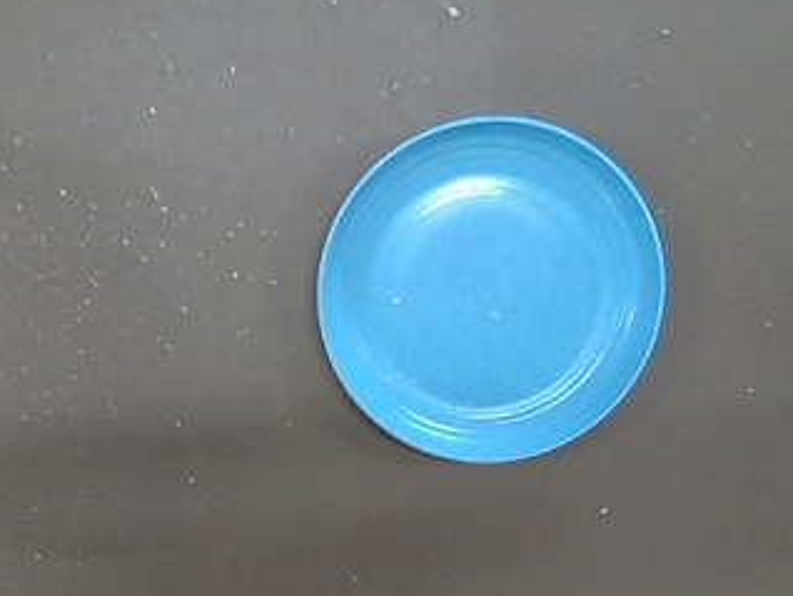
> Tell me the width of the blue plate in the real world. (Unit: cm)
19.8 cm
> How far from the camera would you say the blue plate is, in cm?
56.7 cm
